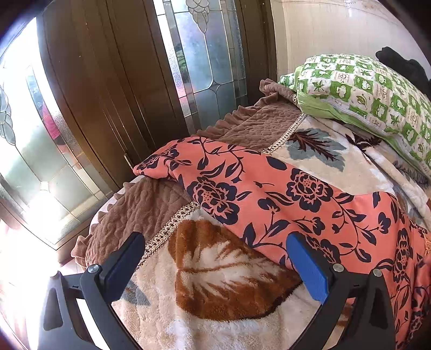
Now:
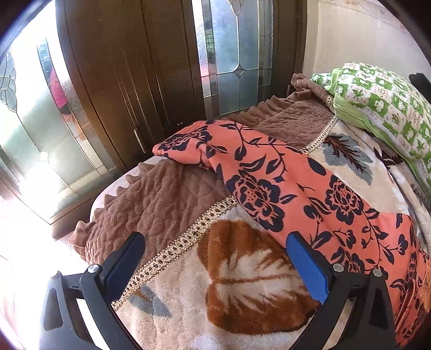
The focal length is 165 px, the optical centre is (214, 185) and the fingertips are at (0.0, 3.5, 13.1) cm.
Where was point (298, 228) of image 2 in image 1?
[252, 220]
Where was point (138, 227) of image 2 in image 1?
[123, 233]
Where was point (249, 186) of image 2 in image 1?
[205, 189]
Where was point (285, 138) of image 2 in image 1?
[248, 143]
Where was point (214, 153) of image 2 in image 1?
[177, 166]
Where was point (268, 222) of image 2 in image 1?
[222, 217]
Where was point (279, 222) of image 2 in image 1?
[233, 216]
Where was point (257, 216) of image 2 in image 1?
[213, 213]
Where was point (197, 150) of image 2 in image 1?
[165, 165]
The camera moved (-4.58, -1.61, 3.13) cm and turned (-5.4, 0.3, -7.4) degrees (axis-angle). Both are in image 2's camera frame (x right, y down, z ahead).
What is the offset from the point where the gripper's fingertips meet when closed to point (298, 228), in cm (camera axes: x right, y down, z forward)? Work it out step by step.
In image 1: (252, 220)
Lens distortion: too large to triangulate
Depth by eye ≈ 14.1 cm
Right of the camera ≈ 8.1 cm
Down from the camera ≈ 4.2 cm
Offset = (right, down, depth) - fingertips = (8.1, 4.2, 14.1) - (0.0, 3.5, 13.1) = (8.1, 0.7, 1.0) cm
Would closing now pinch that exact spot? no
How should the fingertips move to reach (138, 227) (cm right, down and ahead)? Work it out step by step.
In image 1: (123, 233)
Lens distortion: too large to triangulate
Depth by eye ≈ 16.8 cm
Right of the camera ≈ -8.7 cm
Down from the camera ≈ 4.7 cm
Offset = (right, down, depth) - fingertips = (-8.7, 4.7, 16.8) - (0.0, 3.5, 13.1) = (-8.7, 1.2, 3.7) cm
Would closing now pinch that exact spot? no
